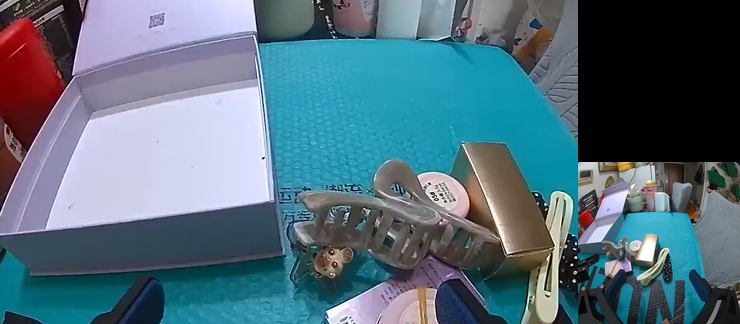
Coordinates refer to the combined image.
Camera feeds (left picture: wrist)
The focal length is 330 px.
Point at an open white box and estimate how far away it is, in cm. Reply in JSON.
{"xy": [159, 153], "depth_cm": 28.7}
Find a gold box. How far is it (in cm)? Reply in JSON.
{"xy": [502, 201], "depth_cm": 19.3}
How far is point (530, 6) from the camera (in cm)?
138.1
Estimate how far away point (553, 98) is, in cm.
37.4
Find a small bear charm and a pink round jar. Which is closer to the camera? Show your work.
Small bear charm: at (330, 260), depth ≈ 18.0 cm
Pink round jar: at (445, 193), depth ≈ 21.8 cm
Compare the depths: 18.0 < 21.8
Answer: small bear charm
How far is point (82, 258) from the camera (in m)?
0.195
